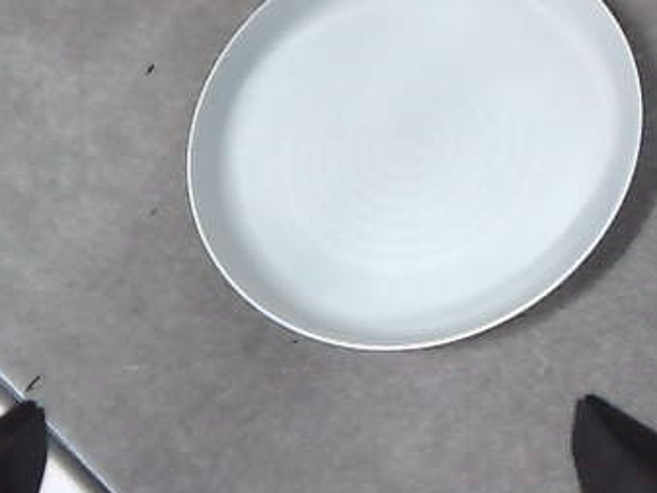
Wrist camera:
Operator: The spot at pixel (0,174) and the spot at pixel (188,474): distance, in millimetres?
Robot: roughly 184 millimetres
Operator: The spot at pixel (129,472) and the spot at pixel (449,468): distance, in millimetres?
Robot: roughly 130 millimetres
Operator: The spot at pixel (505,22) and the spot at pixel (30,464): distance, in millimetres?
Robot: roughly 303 millimetres
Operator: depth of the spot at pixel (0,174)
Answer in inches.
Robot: It's 17.0 inches away.
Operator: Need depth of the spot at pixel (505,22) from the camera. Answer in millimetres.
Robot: Maybe 368 millimetres.
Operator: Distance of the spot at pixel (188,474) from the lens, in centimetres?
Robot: 35.1 centimetres.
